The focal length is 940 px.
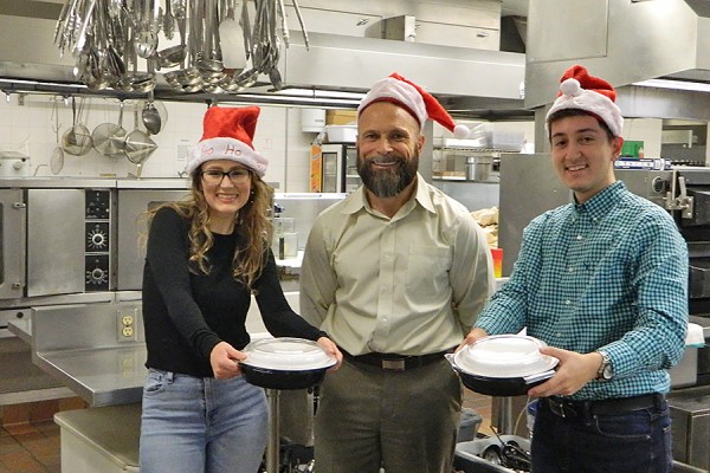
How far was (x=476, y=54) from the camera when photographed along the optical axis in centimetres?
586

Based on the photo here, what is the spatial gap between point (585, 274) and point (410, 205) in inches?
27.9

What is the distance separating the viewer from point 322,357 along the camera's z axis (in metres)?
2.39

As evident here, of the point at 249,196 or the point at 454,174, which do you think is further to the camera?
the point at 454,174

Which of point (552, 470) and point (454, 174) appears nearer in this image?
point (552, 470)

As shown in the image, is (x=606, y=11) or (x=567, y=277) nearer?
(x=567, y=277)

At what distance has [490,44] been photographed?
21.3 ft

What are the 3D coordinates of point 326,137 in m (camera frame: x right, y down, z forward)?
(-0.26, -0.90, 8.57)

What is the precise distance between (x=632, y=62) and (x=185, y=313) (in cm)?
294

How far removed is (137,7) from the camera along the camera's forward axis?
10.1ft

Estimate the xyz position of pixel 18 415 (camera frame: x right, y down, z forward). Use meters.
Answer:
(-2.15, 1.15, 6.01)

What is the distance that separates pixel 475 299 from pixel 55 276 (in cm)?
364

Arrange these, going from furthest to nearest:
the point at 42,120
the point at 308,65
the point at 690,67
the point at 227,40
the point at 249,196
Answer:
the point at 42,120 → the point at 308,65 → the point at 690,67 → the point at 227,40 → the point at 249,196

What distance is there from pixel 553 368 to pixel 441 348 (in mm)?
754

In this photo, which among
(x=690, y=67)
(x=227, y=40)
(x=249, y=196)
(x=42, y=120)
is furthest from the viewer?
(x=42, y=120)

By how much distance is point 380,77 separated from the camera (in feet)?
17.7

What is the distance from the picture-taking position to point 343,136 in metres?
8.66

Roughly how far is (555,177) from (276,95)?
193 cm

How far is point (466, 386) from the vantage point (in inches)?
84.4

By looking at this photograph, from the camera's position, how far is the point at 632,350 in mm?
1984

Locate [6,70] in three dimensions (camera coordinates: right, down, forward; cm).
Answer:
(-195, -93, 527)

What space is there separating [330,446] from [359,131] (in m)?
0.92

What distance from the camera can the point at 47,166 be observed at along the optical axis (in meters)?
8.89
